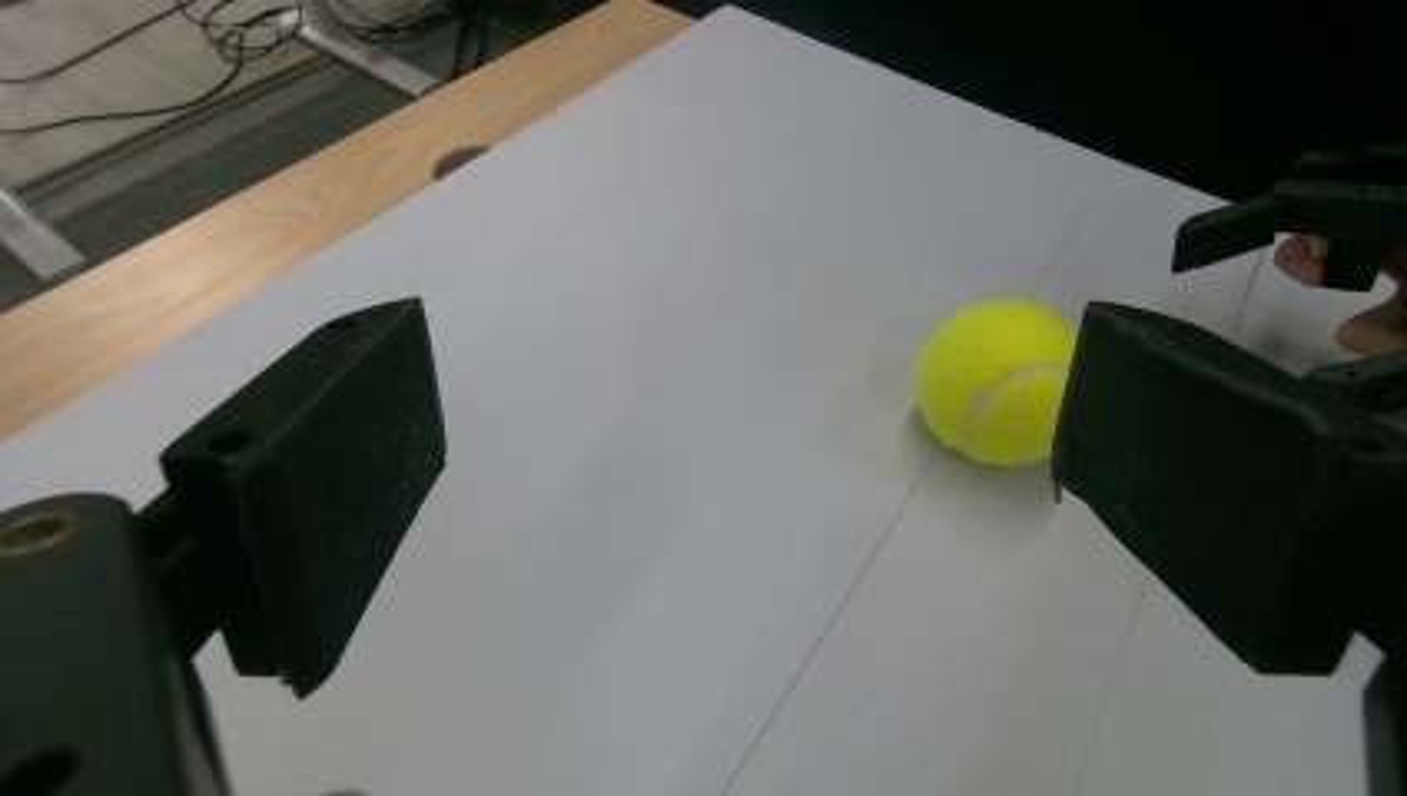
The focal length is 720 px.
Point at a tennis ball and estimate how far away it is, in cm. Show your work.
Position in the image: (993, 359)
Edge pixels: (972, 460), (1009, 299)
Apparent size = sqrt((1009 - 972)^2 + (460 - 299)^2) = 165 px
Actual size: about 6.4 cm
Distance = focal length * actual size / apparent size = 720 * 6.4 / 165 = 27.9 cm
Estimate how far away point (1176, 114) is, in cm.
68.5
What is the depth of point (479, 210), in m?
0.386
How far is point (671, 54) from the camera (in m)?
0.507
